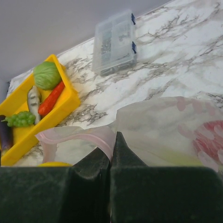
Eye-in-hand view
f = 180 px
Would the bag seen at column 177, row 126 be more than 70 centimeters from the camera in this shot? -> No.
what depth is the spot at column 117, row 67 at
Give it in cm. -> Around 54.1 centimeters.
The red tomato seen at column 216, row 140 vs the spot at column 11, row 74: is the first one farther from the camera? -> No.
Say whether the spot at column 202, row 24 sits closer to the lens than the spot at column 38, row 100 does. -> Yes.
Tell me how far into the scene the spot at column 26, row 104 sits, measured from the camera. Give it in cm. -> Around 74.5 centimeters.
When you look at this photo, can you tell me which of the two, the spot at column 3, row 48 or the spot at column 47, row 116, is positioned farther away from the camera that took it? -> The spot at column 3, row 48.
